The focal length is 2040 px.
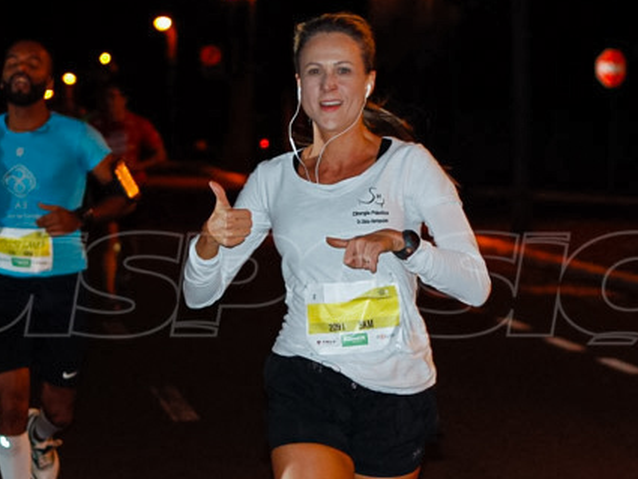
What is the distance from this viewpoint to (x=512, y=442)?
463 inches

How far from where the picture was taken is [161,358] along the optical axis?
641 inches

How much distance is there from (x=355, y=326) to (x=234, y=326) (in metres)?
13.2

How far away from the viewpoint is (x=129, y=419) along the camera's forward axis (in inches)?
508

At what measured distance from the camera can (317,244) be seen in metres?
5.50

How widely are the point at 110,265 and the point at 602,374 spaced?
18.8ft

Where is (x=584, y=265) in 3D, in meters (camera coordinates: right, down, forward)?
(3.20, 0.31, 24.58)

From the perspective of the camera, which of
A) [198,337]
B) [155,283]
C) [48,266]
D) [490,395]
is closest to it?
[48,266]

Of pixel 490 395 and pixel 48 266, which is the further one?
pixel 490 395

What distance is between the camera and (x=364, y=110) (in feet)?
18.8

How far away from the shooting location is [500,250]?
2772 centimetres

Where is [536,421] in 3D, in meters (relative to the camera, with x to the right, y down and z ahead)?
(1.35, 1.12, 12.59)

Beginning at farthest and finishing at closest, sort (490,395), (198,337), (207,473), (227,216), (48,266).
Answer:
(198,337) → (490,395) → (207,473) → (48,266) → (227,216)

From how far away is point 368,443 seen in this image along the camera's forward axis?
5.47 meters

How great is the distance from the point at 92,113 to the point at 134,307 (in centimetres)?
586

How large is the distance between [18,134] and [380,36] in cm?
6560

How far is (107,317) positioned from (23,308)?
430 inches

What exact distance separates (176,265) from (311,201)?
2156cm

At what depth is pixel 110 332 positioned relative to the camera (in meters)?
18.4

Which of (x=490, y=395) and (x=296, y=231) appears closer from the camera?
(x=296, y=231)

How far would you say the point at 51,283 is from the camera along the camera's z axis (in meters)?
8.85

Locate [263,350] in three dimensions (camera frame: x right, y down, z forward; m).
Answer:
(-0.45, 0.91, 16.59)

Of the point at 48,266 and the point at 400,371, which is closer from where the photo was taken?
the point at 400,371
